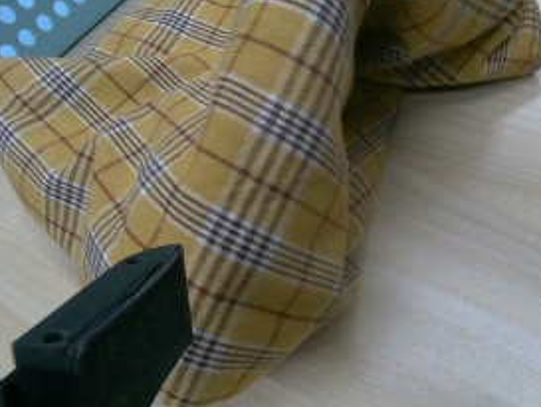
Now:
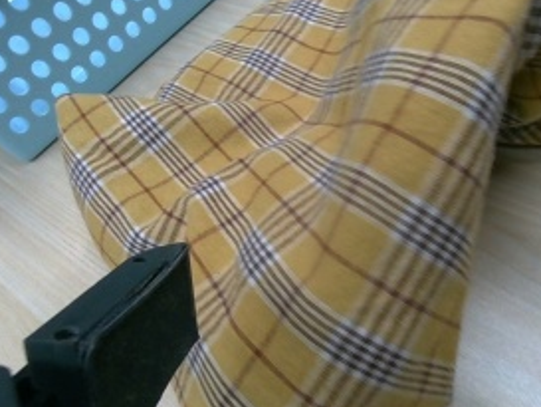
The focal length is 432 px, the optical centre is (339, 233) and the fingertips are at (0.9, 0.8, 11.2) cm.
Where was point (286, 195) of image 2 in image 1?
[180, 121]
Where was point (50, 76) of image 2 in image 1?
out of view
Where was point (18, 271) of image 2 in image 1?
out of view
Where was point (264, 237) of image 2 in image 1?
[157, 156]
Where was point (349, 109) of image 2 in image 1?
[232, 39]
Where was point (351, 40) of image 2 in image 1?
out of view
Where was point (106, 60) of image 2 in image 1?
[36, 39]
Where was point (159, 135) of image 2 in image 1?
[74, 89]
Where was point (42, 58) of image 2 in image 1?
out of view
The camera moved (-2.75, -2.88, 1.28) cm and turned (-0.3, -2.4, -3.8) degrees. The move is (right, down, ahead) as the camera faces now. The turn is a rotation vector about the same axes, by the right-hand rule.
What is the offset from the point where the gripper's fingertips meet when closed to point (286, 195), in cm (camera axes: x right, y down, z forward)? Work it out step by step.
Match in image 1: (180, 121)
Lens distortion: small
Without the rotation = (180, 121) rotated by (0.3, 2.4, 3.8) degrees = (208, 111)
Shift in y = 111 - 195 = -84 px
Pixels from centre = 111 - 233 = -122 px
Depth = (focal length × move down - pixels from centre × move ahead) / shift = (432 × (-2.88) - (-122) × 1.28) / (-84) = (-1244.16 - (-156.16)) / (-84) = -1088 / (-84) = 13.0 cm
Right of the camera = (x - centre x) × depth / focal length = (286 - 339) × 13.0 / 432 = -1.6 cm
Down from the camera = (y - centre y) × depth / focal length = (195 - 233) × 13.0 / 432 = -1.1 cm
Offset = (right, down, depth) - fingertips = (-1.6, -1.1, 13.0) - (0.9, 0.8, 11.2) = (-2.5, -1.9, 1.8) cm
Between the fingers? no
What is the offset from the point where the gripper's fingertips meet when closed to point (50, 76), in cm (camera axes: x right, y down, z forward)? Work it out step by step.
Match in image 1: out of view, so can't triangulate
Estimated depth ≈ 24.4 cm
Right of the camera ≈ -16.5 cm
Down from the camera ≈ -9.0 cm
Offset = (right, down, depth) - fingertips = (-16.5, -9.0, 24.4) - (0.9, 0.8, 11.2) = (-17.4, -9.8, 13.2) cm
Between the fingers? no
